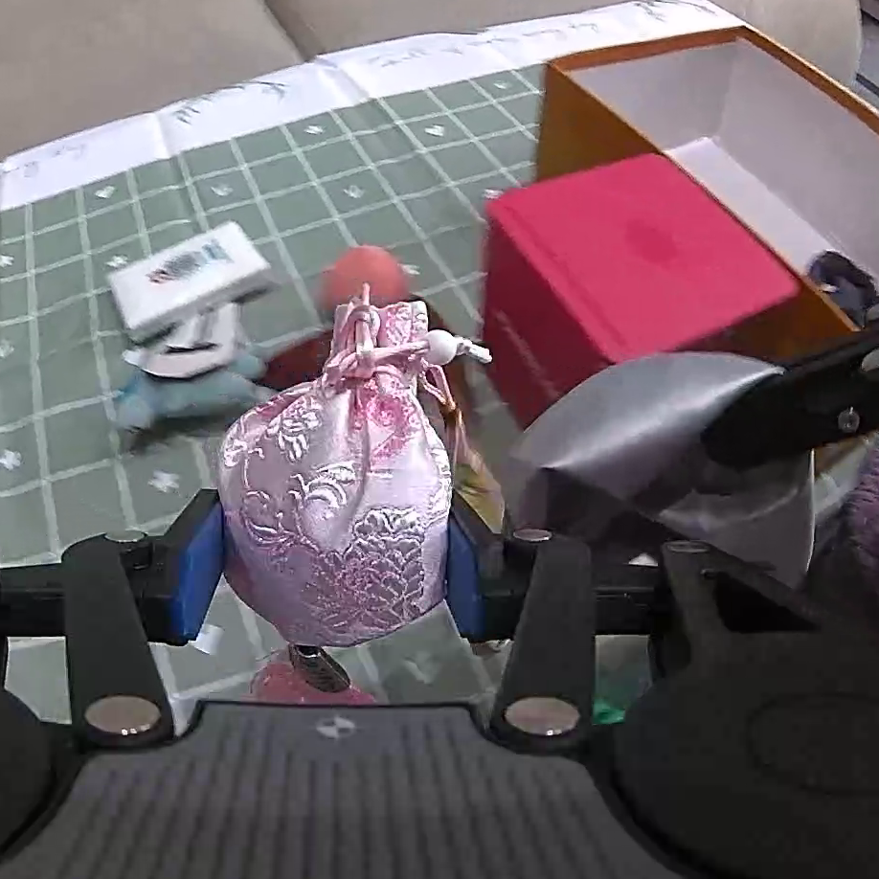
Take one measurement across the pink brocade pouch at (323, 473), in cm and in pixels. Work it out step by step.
Actual size ~ 4.7 cm
Opposite edges: (218, 473), (450, 473)
Apparent size = 450 - 218 = 232 px
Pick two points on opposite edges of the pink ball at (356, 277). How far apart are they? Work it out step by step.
Actual size ~ 5.1 cm
Opposite edges: (320, 285), (404, 269)
Apparent size = sqrt((404 - 320)**2 + (285 - 269)**2) = 86 px
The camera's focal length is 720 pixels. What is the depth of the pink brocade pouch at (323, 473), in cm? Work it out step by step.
Depth = focal length * actual size / apparent size = 720 * 4.7 / 232 = 14.6 cm
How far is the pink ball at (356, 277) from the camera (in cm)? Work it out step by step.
Depth = focal length * actual size / apparent size = 720 * 5.1 / 86 = 42.7 cm
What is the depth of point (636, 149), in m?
0.371
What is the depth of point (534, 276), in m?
0.305
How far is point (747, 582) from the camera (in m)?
0.078
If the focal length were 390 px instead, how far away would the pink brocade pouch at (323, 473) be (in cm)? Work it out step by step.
Depth = focal length * actual size / apparent size = 390 * 4.7 / 232 = 7.9 cm
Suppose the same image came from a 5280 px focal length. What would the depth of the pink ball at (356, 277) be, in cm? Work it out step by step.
Depth = focal length * actual size / apparent size = 5280 * 5.1 / 86 = 313.1 cm
